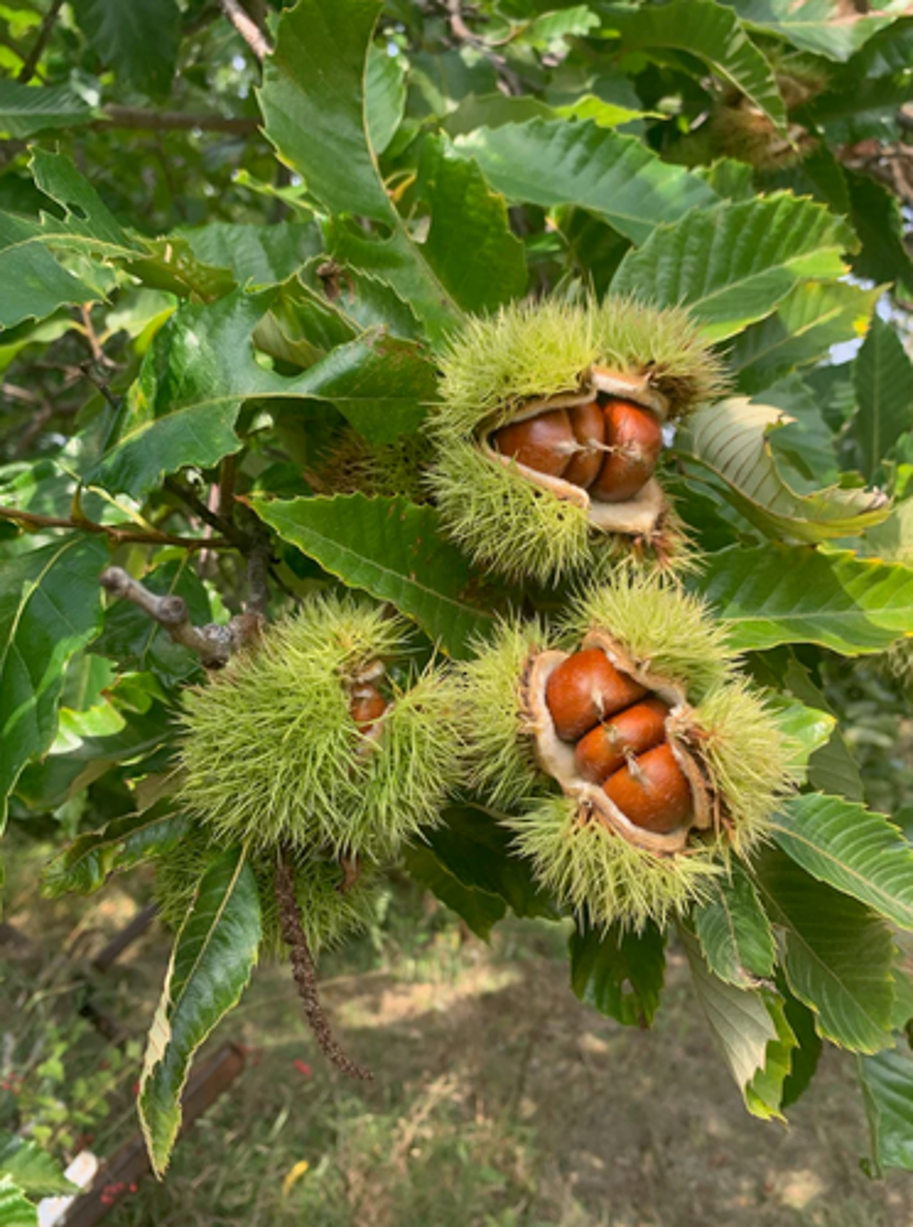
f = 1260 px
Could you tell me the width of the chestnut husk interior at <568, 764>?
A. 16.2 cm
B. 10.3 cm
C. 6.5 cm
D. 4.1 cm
D. 4.1 cm
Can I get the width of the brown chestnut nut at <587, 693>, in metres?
0.021 m
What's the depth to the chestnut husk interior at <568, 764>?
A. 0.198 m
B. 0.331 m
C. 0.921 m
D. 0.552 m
B. 0.331 m
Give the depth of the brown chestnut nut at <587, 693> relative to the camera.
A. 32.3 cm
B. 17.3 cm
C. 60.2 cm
A. 32.3 cm
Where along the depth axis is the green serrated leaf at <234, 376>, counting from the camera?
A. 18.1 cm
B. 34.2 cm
B. 34.2 cm
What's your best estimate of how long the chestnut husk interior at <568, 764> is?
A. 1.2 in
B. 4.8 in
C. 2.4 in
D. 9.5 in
C. 2.4 in
